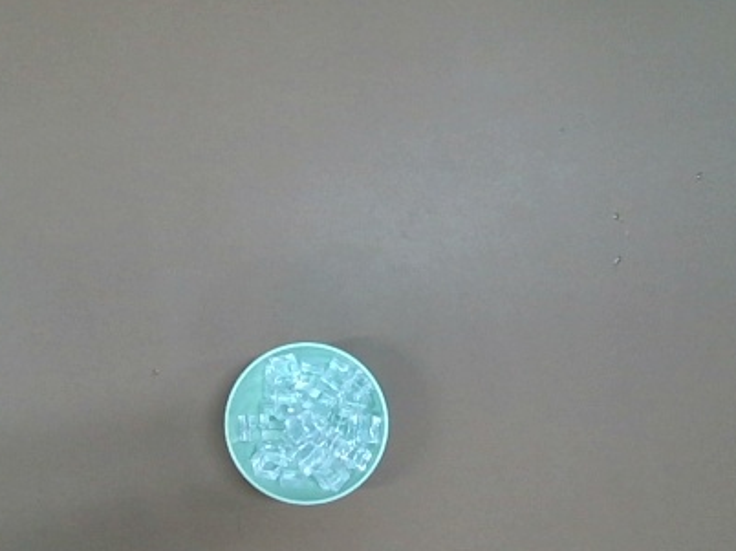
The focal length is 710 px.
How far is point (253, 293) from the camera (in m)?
0.62
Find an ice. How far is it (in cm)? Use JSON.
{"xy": [310, 421], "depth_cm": 59.1}
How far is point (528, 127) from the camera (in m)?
0.61
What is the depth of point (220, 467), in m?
0.63
